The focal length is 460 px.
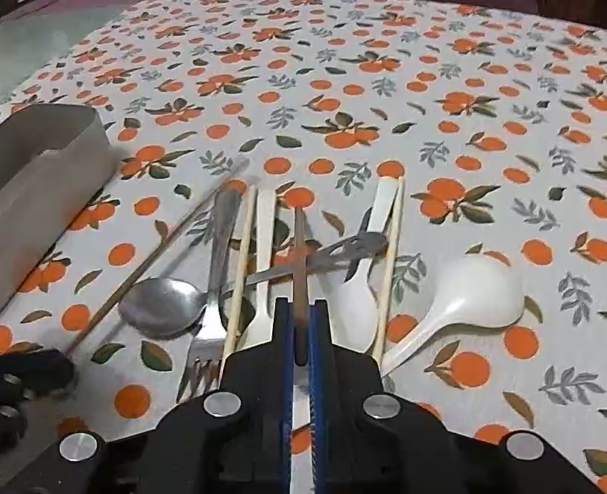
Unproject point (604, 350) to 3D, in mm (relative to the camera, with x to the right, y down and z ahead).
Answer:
(170, 63, 217)

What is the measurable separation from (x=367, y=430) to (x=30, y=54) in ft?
2.709

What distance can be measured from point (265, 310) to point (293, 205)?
0.089m

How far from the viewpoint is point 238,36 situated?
546 millimetres

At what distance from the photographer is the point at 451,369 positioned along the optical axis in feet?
0.741

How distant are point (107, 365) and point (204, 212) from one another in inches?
5.16

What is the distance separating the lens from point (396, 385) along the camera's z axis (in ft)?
0.736

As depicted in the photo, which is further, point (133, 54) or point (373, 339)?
point (133, 54)

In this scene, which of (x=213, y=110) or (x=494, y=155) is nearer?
(x=494, y=155)

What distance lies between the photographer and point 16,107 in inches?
19.08

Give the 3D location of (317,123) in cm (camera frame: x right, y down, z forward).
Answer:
(1.2, -10.7, 38.8)

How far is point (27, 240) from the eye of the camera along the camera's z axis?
28.8cm

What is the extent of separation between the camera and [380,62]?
0.461 meters

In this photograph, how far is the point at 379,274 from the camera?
0.273 metres

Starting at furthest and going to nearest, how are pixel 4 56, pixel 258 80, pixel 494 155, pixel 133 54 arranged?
pixel 4 56, pixel 133 54, pixel 258 80, pixel 494 155

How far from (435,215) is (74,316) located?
247 millimetres

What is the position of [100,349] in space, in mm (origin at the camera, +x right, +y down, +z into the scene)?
(-120, 63, 250)

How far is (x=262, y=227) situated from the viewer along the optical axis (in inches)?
11.84

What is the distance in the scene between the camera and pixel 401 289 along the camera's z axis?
0.868ft

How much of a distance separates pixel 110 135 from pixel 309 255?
254 mm

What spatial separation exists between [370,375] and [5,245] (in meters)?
0.279

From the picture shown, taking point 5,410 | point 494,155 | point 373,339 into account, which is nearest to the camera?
point 5,410

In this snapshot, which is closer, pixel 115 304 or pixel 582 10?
pixel 115 304
